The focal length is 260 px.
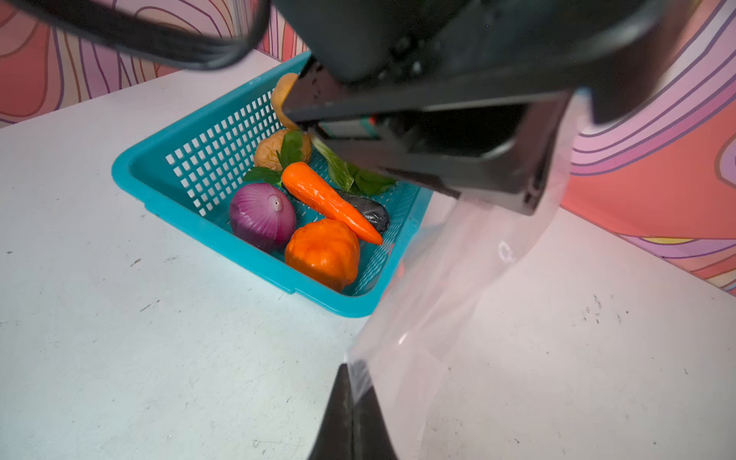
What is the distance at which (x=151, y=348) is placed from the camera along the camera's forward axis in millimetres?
239

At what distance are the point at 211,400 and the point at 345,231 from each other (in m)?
0.18

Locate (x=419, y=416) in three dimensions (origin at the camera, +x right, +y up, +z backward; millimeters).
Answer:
(60, -159, -234)

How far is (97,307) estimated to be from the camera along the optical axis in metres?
0.25

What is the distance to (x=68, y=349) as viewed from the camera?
0.753ft

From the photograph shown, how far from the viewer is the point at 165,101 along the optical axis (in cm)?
46.1

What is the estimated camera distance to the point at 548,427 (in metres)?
0.25

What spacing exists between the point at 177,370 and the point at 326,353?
0.437 feet

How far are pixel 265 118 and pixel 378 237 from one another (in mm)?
224

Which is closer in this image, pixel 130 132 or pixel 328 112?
pixel 328 112

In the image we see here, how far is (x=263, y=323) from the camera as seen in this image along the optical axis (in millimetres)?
264

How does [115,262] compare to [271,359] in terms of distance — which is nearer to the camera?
[271,359]

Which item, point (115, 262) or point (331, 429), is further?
point (115, 262)

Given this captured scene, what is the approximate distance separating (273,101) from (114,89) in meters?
0.42

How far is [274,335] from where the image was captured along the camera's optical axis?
0.26m

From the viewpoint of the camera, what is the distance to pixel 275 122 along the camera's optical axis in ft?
1.24

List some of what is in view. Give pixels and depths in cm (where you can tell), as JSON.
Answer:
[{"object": "zip-top bag", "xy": [458, 279]}, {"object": "food", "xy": [320, 226], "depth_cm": 27.2}]

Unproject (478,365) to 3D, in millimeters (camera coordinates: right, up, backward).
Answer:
(132, -135, -271)
